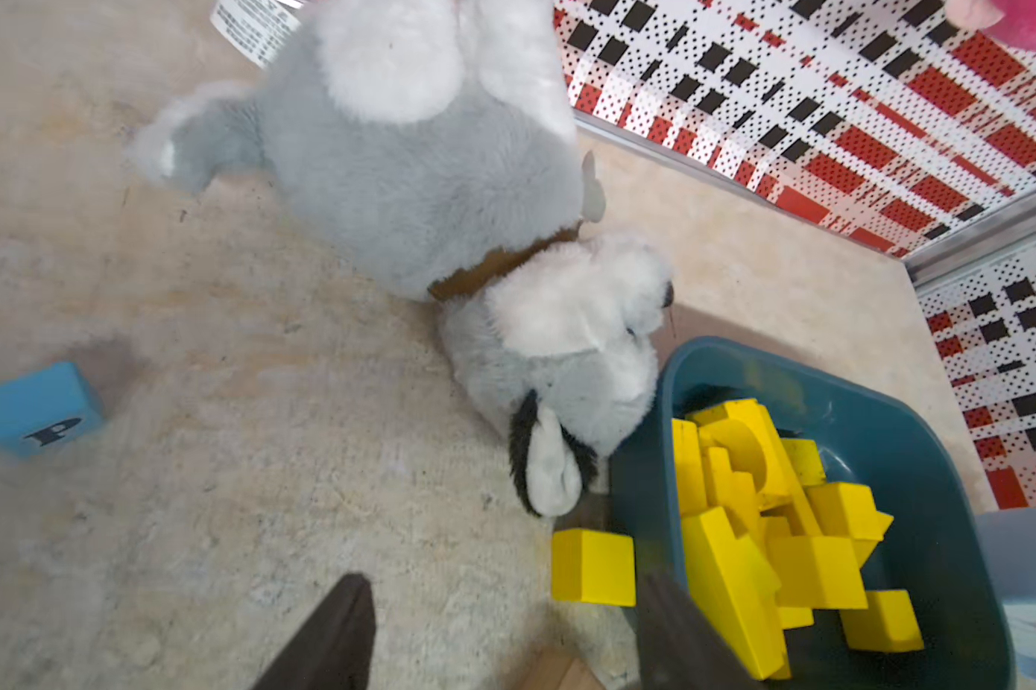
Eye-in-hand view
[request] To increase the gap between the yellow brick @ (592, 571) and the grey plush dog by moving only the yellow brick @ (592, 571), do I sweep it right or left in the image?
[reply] Right.
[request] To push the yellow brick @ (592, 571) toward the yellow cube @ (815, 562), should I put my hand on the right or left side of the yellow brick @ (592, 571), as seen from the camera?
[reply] Left.
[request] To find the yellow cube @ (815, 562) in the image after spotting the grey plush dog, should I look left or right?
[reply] Right.
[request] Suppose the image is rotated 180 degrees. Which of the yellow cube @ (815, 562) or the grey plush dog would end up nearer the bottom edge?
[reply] The grey plush dog.
